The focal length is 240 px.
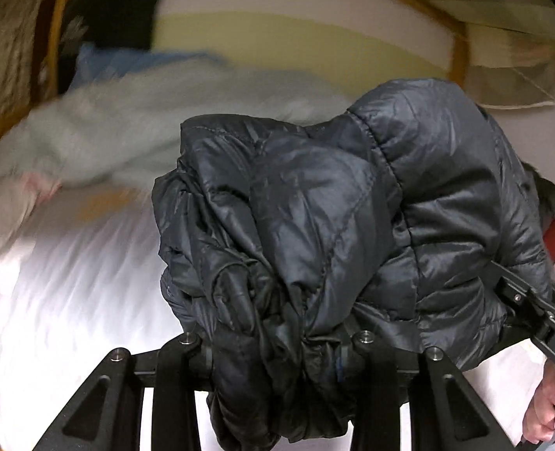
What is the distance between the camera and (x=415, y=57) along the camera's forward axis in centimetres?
84.3

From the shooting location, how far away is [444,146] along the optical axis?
0.098 metres

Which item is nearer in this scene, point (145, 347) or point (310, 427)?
point (310, 427)

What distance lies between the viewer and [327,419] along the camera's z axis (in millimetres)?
69

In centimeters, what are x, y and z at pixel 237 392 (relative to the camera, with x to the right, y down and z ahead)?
(-1.3, 5.4, 6.4)

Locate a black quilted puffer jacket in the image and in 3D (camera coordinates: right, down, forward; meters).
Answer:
(333, 220), at (0.023, -0.002, 0.096)

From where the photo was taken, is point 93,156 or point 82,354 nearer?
point 82,354

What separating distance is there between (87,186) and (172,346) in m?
0.697

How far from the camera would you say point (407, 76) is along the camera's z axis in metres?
0.904

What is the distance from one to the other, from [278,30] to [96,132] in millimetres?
801

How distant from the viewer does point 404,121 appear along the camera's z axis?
0.094m

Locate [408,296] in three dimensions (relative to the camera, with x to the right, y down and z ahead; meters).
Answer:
(0.067, 0.036, 0.106)

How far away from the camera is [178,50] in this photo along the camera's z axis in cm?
75.9

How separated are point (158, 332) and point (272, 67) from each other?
1013 mm

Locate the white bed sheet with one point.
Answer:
(60, 302)

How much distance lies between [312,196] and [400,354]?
72 millimetres

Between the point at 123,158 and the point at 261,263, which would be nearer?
the point at 261,263

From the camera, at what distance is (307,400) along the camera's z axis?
0.072 meters

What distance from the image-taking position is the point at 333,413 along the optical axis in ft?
0.229

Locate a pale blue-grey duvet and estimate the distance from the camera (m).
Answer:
(138,126), 0.514 m
